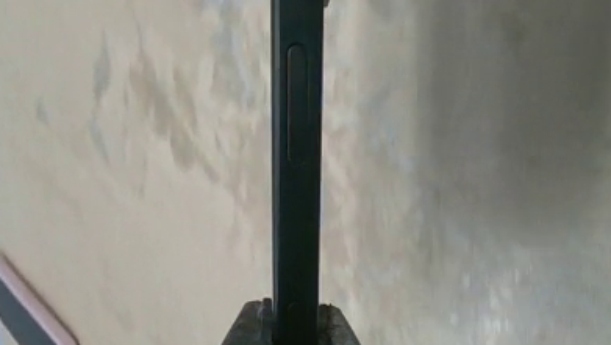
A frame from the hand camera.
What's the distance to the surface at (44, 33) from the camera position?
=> 386 mm
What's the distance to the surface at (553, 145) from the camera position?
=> 179 mm
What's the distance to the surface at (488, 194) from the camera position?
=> 198 mm
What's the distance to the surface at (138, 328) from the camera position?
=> 408 mm
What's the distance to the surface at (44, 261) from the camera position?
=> 499 mm
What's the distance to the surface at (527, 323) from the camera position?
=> 199 mm
